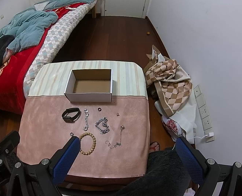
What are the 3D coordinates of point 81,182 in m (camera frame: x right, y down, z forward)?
(-0.152, 0.303, 0.306)

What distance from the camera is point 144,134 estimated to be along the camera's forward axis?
0.408 m

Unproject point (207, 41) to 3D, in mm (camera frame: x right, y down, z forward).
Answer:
(618, -433, 565)

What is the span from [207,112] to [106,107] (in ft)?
2.273

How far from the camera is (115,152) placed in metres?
0.365

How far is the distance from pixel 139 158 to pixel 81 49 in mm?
1379

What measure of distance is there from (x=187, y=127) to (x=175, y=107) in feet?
0.555

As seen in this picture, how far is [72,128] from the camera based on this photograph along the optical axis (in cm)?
39.5

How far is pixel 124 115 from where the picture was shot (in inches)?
17.25

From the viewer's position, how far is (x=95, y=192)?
12.48 inches

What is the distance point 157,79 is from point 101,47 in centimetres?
89.6

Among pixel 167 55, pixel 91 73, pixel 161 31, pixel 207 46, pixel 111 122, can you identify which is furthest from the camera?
pixel 161 31

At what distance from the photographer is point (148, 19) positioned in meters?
1.857

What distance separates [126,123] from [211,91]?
0.639 metres

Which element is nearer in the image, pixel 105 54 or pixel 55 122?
pixel 55 122

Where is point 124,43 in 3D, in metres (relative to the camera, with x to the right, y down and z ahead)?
(0.046, -0.731, 1.405)

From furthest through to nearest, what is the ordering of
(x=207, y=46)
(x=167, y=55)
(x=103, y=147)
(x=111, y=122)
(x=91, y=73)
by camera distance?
(x=167, y=55)
(x=207, y=46)
(x=91, y=73)
(x=111, y=122)
(x=103, y=147)

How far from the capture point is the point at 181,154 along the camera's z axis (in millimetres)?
87

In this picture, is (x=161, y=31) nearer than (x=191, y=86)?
No

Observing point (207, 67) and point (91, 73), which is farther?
point (207, 67)

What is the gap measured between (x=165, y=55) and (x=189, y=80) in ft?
2.273

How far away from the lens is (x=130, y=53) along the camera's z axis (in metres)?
1.314

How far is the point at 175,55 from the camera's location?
42.29 inches
